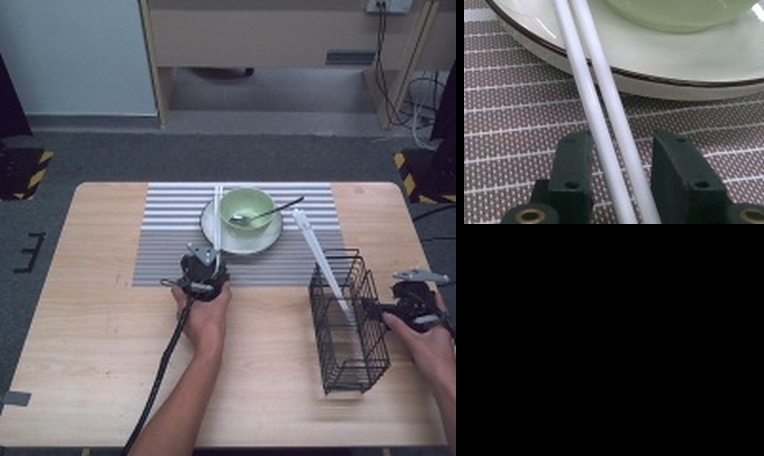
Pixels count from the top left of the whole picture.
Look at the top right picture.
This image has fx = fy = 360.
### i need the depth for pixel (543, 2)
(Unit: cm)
18.9

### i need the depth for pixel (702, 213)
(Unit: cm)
7.5

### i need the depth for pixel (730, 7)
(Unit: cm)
16.3

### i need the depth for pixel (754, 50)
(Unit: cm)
18.3

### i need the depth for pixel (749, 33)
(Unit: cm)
19.2

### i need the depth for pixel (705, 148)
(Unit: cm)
14.8

